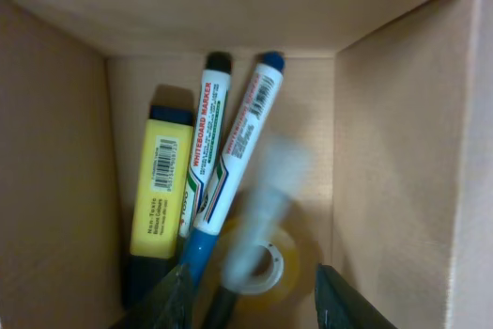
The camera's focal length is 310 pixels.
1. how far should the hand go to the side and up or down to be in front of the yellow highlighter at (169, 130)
4.6 cm to the left / 2.2 cm up
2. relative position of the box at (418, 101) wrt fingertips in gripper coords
5.9 cm to the right / 4.7 cm up / 3.8 cm forward
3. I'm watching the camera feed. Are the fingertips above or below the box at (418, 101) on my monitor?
below
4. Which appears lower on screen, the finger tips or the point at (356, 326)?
the point at (356, 326)
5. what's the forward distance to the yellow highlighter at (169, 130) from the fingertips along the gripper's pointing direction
8.3 cm
